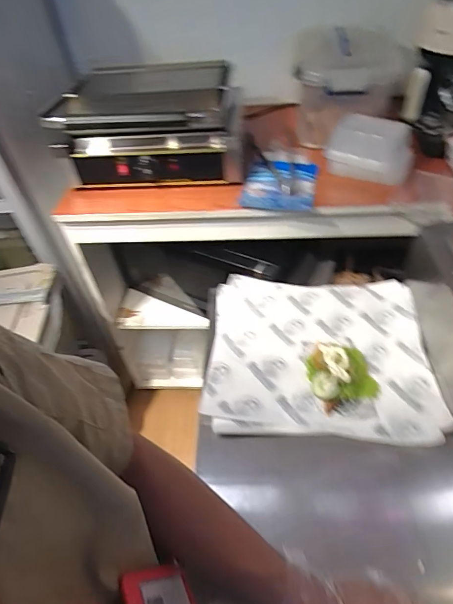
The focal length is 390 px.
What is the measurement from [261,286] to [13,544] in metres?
0.619

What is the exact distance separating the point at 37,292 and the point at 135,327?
381 mm

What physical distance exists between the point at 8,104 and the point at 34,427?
92.1cm

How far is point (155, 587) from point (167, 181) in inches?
31.44

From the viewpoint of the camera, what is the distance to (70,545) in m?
0.250

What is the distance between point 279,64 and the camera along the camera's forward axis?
1.029 metres

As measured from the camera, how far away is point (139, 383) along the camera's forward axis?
4.971 feet

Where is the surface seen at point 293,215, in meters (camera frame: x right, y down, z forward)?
(0.153, -0.199, 0.893)

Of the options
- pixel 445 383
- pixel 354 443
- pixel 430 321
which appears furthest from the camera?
pixel 430 321

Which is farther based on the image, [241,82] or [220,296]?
[241,82]

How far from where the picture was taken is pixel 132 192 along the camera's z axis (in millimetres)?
955

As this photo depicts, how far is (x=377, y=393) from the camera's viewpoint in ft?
2.013

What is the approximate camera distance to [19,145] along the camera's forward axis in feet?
2.878

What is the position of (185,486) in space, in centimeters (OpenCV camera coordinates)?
(-3.9, 17.2, 36.4)

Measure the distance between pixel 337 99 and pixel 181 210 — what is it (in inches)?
18.16

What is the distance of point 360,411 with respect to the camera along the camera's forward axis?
1.918ft

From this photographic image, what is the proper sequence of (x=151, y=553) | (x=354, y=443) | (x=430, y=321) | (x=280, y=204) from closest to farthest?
1. (x=151, y=553)
2. (x=354, y=443)
3. (x=430, y=321)
4. (x=280, y=204)

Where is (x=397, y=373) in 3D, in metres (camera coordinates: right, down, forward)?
(0.280, 0.117, 0.636)

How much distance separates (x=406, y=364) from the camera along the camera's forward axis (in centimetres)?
64.3

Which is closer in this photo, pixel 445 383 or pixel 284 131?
pixel 445 383

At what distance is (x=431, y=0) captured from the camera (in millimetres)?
947

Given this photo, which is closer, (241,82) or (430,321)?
(430,321)

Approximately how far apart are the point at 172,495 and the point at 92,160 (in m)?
0.799
